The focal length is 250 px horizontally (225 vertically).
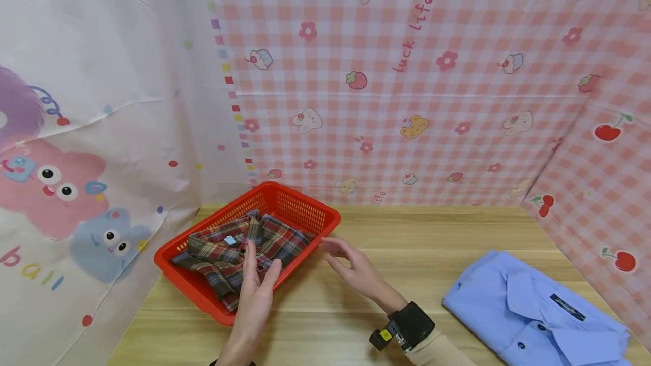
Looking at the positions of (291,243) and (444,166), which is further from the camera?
(444,166)

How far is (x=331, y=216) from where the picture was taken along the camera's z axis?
626mm

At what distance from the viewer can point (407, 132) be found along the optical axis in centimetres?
62.6

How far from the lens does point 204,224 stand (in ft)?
1.985

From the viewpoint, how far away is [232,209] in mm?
655

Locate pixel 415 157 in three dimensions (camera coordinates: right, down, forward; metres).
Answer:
(0.234, -0.075, 0.682)

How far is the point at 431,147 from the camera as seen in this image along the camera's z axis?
0.659m

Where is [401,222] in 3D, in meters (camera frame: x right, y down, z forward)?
(0.218, 0.130, 0.757)

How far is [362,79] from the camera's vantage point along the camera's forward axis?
1.767ft

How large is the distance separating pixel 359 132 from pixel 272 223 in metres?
0.339

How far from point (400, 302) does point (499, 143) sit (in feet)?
1.658

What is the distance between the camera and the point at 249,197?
0.693 m

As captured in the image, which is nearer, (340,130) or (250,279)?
(250,279)

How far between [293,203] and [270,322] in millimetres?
318

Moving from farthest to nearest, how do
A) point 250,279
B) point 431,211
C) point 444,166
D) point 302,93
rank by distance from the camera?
point 431,211
point 444,166
point 302,93
point 250,279

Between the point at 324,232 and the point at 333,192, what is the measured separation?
210mm

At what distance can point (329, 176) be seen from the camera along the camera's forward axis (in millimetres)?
730

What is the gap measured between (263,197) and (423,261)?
0.473 m

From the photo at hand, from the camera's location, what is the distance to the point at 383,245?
69.7 cm

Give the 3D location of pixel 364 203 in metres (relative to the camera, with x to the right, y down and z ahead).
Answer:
(0.113, 0.072, 0.792)

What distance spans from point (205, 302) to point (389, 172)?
543 mm

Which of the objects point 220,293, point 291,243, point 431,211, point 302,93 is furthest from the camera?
point 431,211

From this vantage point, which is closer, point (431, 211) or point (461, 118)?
point (461, 118)
